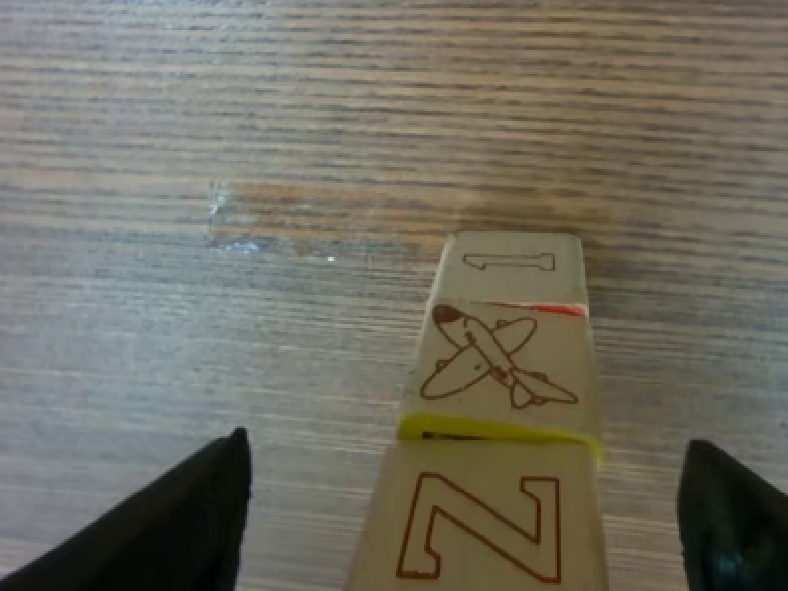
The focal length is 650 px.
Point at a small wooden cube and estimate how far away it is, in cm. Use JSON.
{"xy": [484, 524], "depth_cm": 7.9}
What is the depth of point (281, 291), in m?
0.158
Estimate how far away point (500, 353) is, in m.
0.105
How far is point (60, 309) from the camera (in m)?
0.168
